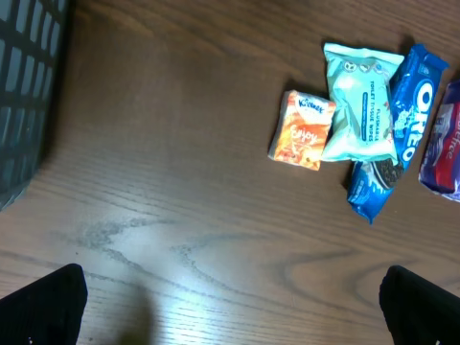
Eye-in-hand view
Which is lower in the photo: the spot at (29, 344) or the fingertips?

The spot at (29, 344).

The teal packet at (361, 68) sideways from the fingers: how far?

Right 13.0 cm.

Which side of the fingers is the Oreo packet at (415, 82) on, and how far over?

Right 19.3 cm.

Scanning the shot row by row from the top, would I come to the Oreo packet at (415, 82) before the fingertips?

Yes.

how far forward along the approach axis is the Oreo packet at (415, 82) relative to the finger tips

26.2 cm.

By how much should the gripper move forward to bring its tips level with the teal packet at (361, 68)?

25.4 cm.

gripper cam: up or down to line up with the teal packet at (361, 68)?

Up.

